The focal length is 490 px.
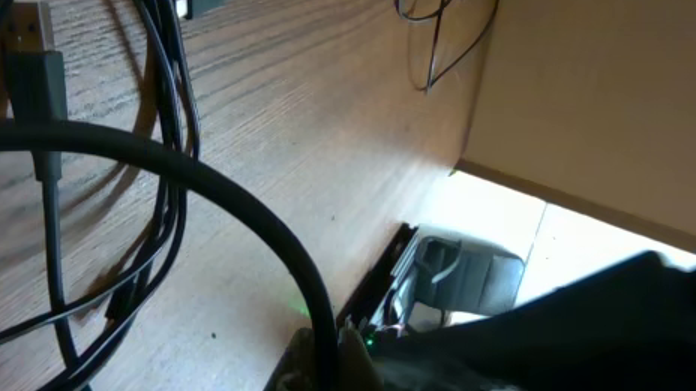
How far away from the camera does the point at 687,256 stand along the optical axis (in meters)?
0.75

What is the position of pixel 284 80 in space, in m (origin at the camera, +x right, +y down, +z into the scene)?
(-0.035, -0.064, 0.266)

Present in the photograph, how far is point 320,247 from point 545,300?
0.29 metres

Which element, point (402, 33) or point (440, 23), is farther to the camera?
point (440, 23)

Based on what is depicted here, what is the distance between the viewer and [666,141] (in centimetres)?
70.3

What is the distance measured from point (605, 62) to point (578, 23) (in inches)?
2.69

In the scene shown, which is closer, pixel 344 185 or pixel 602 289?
pixel 602 289

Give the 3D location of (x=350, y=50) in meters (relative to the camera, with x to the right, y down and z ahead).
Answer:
(0.001, -0.099, 0.330)

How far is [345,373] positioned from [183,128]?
155 millimetres

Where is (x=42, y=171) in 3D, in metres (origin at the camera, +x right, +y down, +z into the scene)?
(-0.093, -0.007, 0.145)

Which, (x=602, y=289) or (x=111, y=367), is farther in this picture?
(x=111, y=367)

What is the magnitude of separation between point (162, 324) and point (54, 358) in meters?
0.06

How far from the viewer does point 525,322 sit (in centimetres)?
11.5

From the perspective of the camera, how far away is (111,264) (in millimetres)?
193

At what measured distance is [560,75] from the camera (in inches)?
29.24

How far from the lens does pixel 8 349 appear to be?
162mm

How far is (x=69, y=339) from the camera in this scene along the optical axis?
17.5cm

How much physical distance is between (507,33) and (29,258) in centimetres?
74.7

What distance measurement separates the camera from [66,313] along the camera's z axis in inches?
6.75

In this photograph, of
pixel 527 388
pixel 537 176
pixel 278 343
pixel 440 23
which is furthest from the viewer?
pixel 537 176

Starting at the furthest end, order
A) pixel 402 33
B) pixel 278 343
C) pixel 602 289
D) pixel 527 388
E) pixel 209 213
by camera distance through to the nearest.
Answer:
pixel 402 33 > pixel 278 343 > pixel 209 213 > pixel 527 388 > pixel 602 289

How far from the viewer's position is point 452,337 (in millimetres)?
114

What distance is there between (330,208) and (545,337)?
0.28 meters
